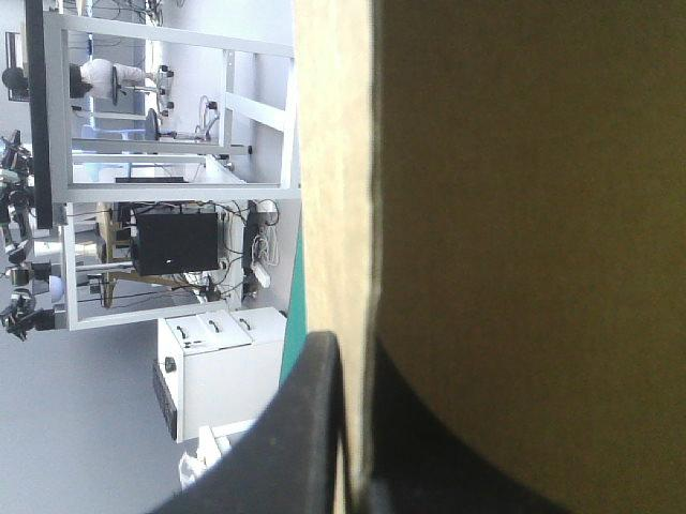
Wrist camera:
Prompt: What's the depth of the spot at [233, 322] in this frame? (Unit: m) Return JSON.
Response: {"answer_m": 2.85}

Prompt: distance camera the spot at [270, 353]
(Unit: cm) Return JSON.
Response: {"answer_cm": 268}

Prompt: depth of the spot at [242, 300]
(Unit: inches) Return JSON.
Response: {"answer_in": 128}

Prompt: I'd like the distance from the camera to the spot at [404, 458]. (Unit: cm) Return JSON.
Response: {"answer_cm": 7}

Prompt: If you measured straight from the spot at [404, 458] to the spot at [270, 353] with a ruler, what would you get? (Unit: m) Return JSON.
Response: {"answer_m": 2.70}

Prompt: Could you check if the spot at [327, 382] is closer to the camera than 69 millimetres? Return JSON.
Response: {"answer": false}

